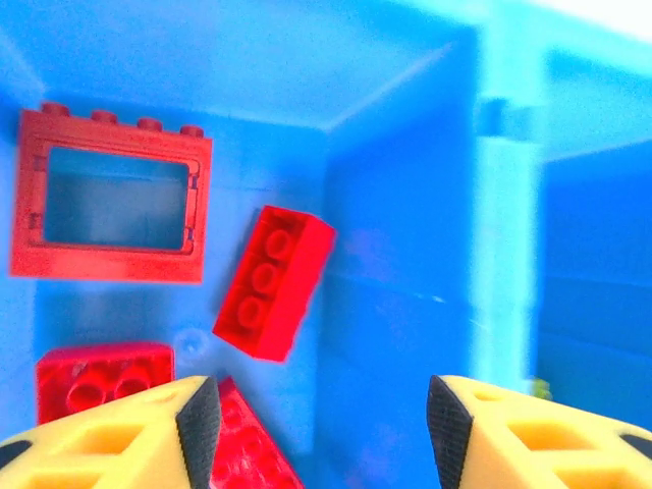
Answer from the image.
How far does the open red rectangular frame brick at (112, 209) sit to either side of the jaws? left by 90 mm
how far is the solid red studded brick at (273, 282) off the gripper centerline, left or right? left by 21 mm
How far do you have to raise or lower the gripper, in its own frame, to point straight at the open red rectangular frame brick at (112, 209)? up by 11 mm
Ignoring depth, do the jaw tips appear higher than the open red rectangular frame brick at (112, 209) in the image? no
